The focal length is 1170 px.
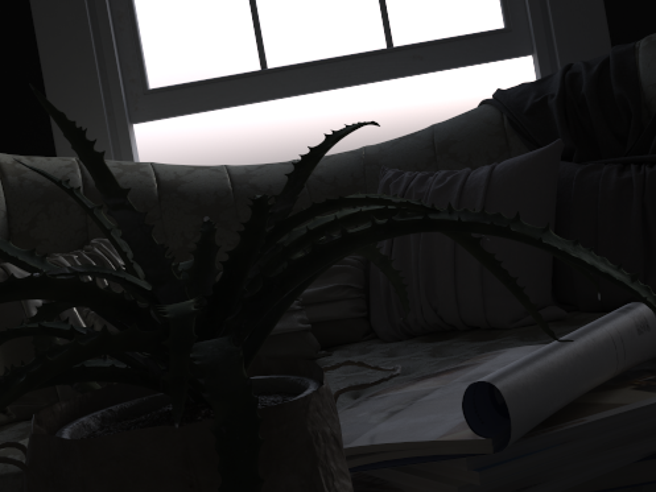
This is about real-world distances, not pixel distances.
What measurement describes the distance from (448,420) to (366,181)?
2353mm

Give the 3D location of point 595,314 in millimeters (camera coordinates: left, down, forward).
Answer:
(-642, 164, 2800)

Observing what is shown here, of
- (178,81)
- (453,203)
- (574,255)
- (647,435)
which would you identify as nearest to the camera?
(574,255)

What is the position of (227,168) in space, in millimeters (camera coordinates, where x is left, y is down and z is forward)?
(292, -228, 3414)

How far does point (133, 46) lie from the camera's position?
3.87m

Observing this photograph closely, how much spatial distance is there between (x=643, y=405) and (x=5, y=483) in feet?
5.49

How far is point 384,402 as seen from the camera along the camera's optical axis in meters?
1.10

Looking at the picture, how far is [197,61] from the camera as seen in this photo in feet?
12.8

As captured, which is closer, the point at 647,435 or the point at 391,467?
the point at 391,467

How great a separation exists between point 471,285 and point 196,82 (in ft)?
4.77

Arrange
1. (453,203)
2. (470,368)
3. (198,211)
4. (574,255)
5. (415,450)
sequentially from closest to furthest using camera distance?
(574,255) → (415,450) → (470,368) → (453,203) → (198,211)

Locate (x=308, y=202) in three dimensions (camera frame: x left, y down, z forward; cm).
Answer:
(5, -12, 328)

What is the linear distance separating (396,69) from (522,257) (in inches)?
48.1

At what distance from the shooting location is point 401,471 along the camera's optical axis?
993mm

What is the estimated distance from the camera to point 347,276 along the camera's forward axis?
3101 millimetres

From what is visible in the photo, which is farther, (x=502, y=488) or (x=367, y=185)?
(x=367, y=185)

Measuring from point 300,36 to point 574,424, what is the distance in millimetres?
3065

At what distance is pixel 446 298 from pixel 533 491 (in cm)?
192

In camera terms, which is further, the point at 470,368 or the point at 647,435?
the point at 470,368

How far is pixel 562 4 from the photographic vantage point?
376cm

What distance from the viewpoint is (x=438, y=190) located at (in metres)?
2.97

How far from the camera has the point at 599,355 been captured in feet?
3.32

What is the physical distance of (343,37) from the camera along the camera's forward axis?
389cm
